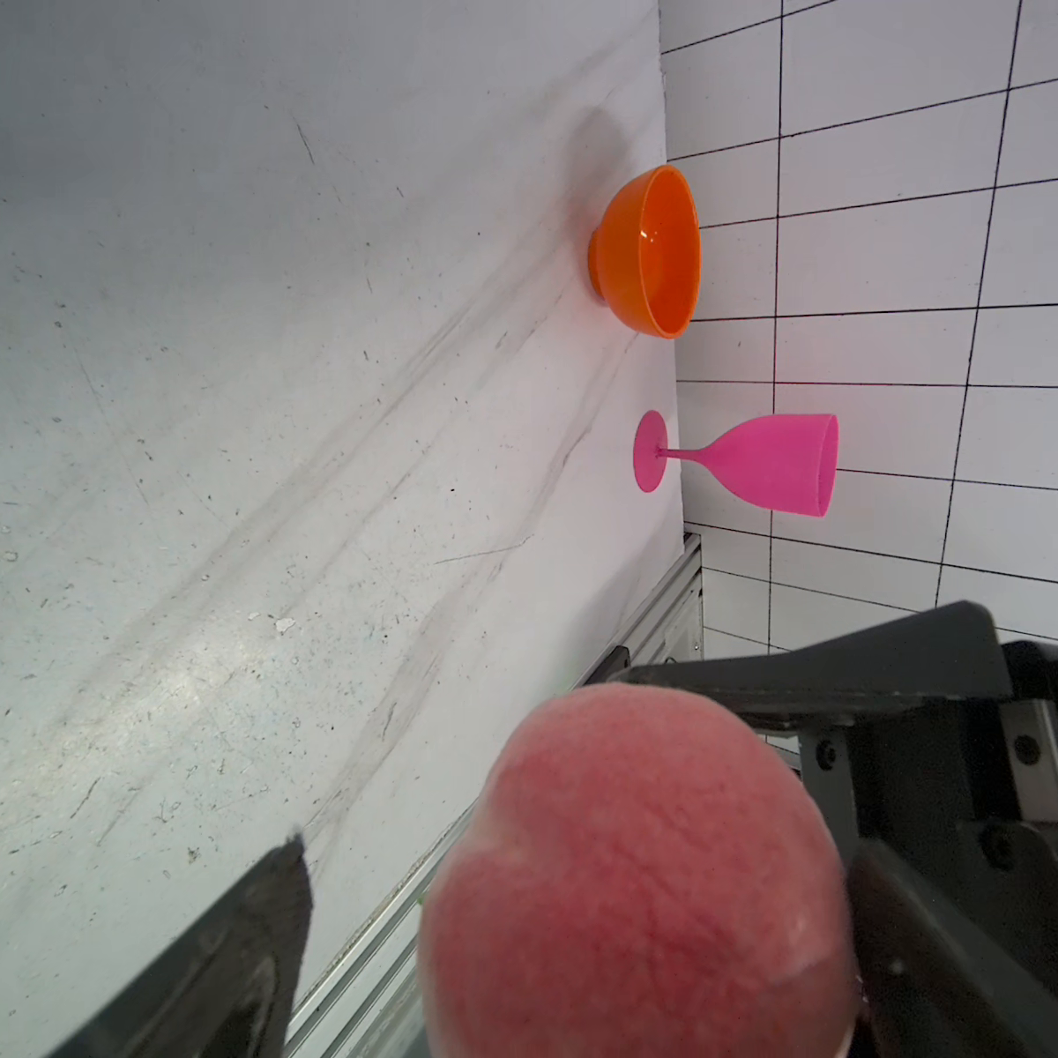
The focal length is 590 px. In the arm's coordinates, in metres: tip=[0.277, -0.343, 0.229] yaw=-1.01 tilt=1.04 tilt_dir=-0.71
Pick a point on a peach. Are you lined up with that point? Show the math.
Peach: pixel (637, 897)
Going straight down, the gripper lands at: (39, 621)
Offset right in the image ≈ -0.011 m, after correcting for the viewing angle (in raw pixels, the point is right of the landing spot)
Offset up in the image ≈ 0.012 m, after correcting for the viewing angle (in raw pixels, the point is below the landing spot)
Image right, in the arm's axes = (cos(yaw), sin(yaw)) = (cos(-1.01), sin(-1.01)) = (0.532, -0.847)
Image up, in the arm's axes = (-sin(yaw), cos(yaw)) = (0.847, 0.532)
Move = offset right * image right + offset up * image up = -0.011 * (0.532, -0.847) + 0.012 * (0.847, 0.532) = (0.004, 0.016) m
New position = tip + move = (0.277, -0.343) + (0.004, 0.016) = (0.281, -0.327) m
Distance to move = sqrt(0.004^2 + 0.016^2) = 0.016 m
Lined up (within 0.02 m)? 0.016 < 0.02, so yes
